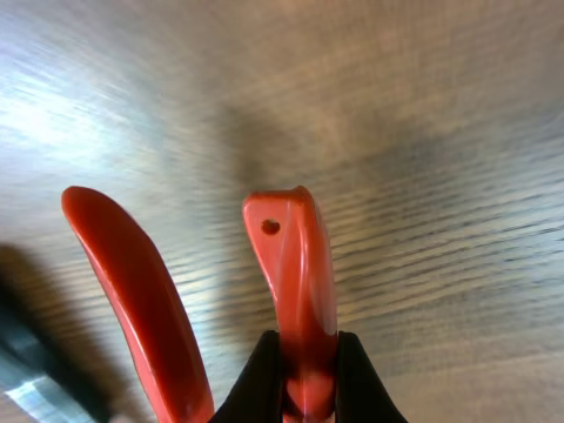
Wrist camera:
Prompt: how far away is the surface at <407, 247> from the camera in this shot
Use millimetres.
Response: 107

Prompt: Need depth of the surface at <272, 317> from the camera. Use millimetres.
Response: 125

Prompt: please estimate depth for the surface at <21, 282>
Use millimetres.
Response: 130

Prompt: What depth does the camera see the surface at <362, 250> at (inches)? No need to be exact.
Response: 4

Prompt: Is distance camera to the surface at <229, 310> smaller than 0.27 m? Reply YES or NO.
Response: YES

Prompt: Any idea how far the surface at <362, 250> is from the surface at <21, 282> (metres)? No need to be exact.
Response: 0.11

